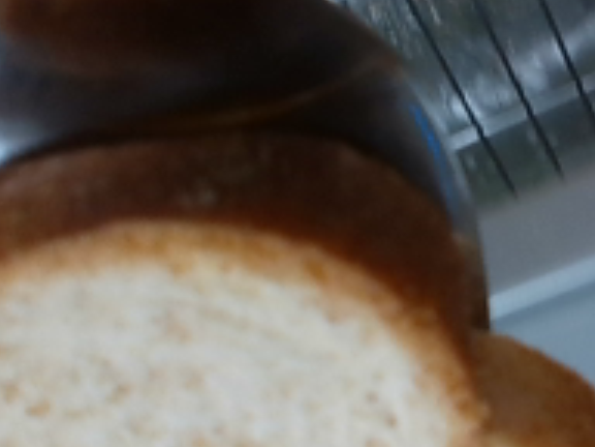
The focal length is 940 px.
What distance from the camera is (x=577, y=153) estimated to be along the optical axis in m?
0.403

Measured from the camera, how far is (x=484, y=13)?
362 mm

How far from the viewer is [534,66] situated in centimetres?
37.7

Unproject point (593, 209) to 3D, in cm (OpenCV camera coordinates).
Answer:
(6.7, -0.3, 21.0)

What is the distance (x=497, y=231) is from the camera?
0.714 ft

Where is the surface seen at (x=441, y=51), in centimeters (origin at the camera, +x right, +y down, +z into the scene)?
(5.8, -6.9, 37.4)

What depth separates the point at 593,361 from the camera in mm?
224

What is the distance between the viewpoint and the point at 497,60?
1.234ft

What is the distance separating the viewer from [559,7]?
36.0 centimetres

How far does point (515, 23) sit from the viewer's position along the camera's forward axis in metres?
0.365

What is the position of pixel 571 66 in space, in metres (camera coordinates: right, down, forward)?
(0.111, -0.063, 0.374)

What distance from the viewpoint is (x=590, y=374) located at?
228 mm
